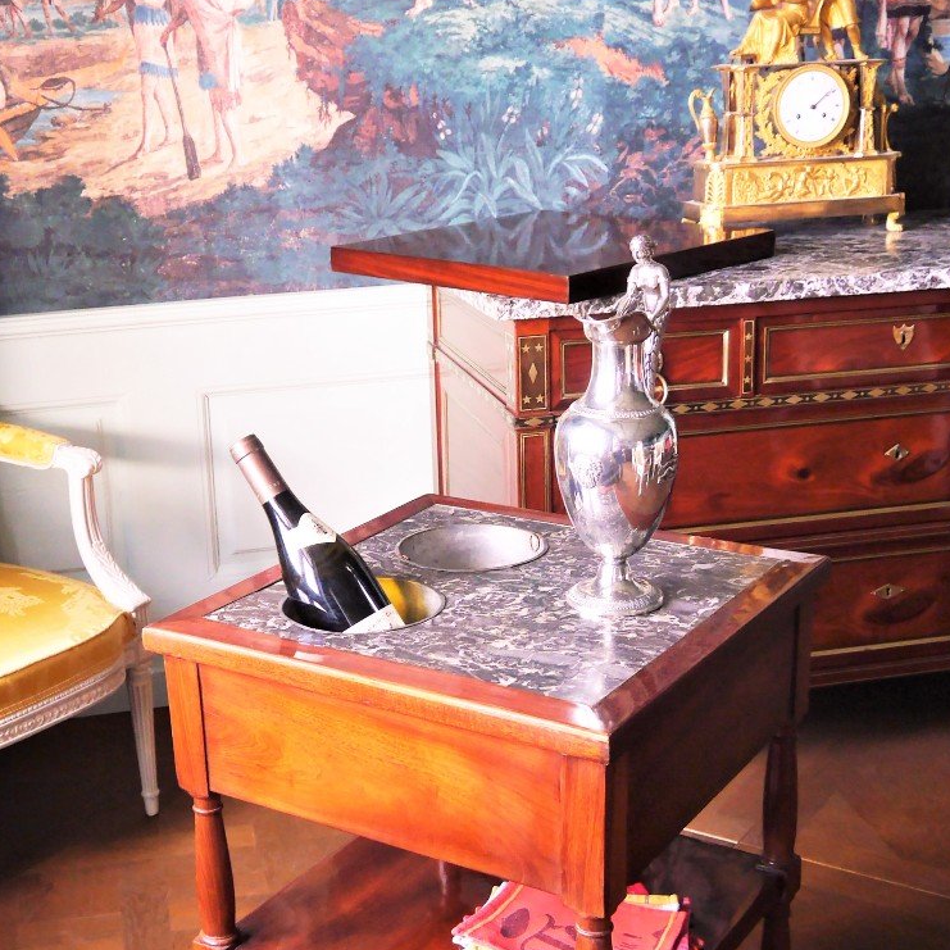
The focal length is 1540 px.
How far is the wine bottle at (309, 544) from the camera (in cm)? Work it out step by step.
Opposite edges: (239, 439), (357, 634)
Actual size ≈ 32.3 cm
Size in the image = √((357 − 239)² + (634 − 439)²) = 228 px
Distance = focal length × actual size / size in the image = 1540 × 32.3 / 228 = 218.2 cm
